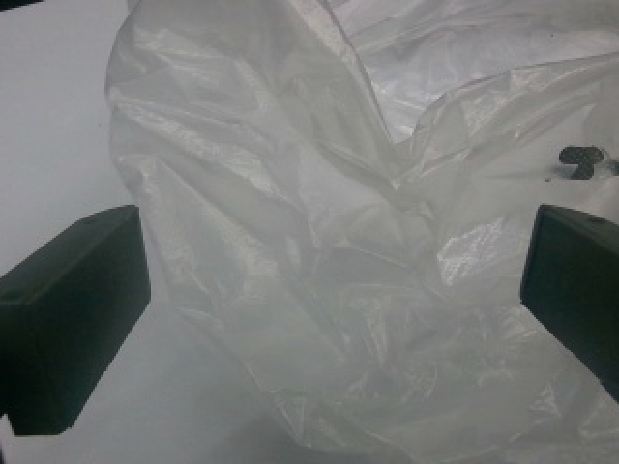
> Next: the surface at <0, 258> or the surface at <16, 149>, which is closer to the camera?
the surface at <0, 258>
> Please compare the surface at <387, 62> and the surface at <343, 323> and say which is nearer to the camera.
the surface at <343, 323>
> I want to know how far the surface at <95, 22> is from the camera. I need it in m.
approx. 0.316 m
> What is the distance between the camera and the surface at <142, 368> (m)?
approx. 0.130 m
